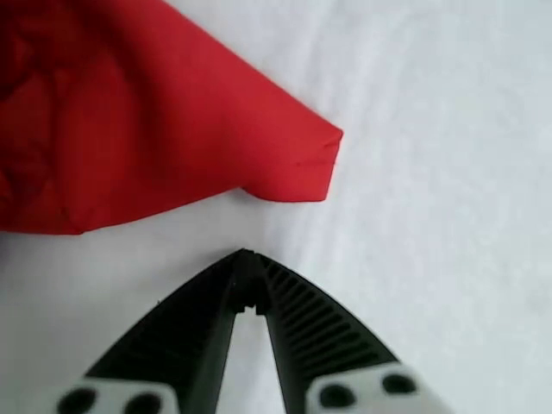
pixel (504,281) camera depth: 4.9 in
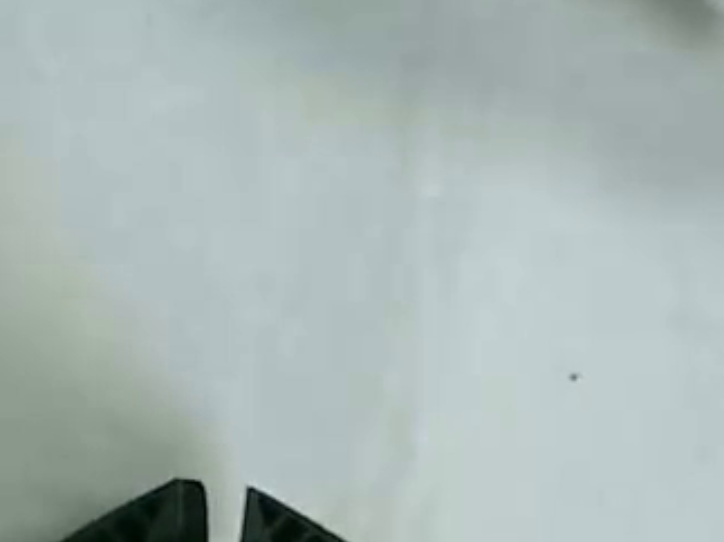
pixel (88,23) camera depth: 5.6 in
